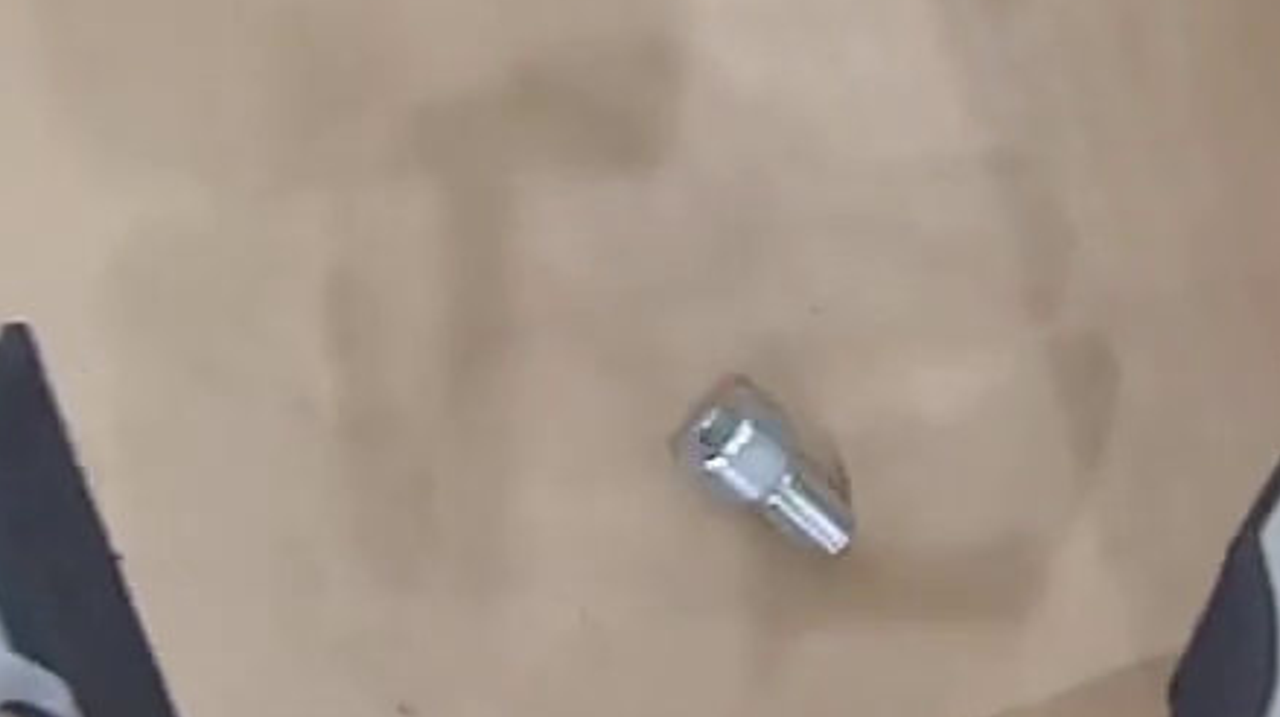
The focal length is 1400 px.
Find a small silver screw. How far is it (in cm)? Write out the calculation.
Location: (747, 447)
Edge pixels: (698, 408), (853, 532)
Size in the image = sqrt((853 - 698)**2 + (532 - 408)**2) = 198 px
Real size ~ 2.4 cm
Distance = focal length * real size / size in the image = 1400 * 2.4 / 198 = 17.0 cm
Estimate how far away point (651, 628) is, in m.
0.174
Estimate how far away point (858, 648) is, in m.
0.175
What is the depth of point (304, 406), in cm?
16.5
